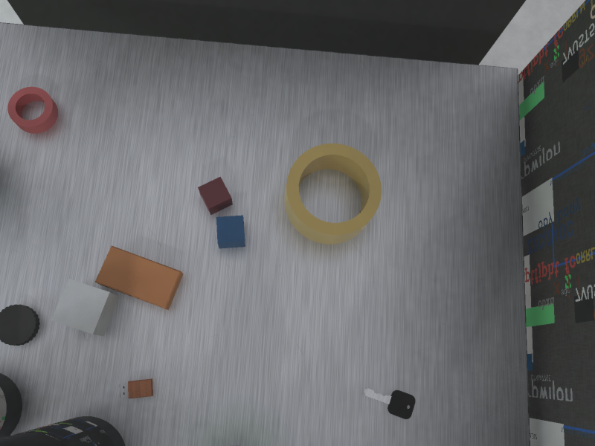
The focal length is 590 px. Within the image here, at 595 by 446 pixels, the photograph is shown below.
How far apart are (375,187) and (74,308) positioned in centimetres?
33.3

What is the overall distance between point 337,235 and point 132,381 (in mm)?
259

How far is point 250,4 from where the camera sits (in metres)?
0.794

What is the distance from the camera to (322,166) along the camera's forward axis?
673 millimetres

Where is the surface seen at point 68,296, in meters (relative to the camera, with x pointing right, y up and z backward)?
(-0.228, -0.074, -0.590)

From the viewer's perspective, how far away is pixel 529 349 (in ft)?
2.245

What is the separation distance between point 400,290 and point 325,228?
11.6 centimetres

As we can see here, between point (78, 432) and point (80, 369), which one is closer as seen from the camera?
point (78, 432)

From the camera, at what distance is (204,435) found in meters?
0.609

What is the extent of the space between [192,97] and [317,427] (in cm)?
39.7

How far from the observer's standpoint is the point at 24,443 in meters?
0.409

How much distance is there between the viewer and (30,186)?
658 millimetres

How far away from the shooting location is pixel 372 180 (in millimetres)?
636

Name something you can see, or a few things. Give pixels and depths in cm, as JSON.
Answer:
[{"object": "plug", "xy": [137, 389], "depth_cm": 60.6}, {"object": "block", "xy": [139, 277], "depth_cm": 62.0}, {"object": "key", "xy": [395, 402], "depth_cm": 62.6}]

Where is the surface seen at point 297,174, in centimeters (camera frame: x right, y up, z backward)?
(0.0, 5.2, -63.2)

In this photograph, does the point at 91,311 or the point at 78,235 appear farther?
the point at 78,235

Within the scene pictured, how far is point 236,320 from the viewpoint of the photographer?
25.15 inches

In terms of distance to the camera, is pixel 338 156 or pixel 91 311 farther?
pixel 338 156
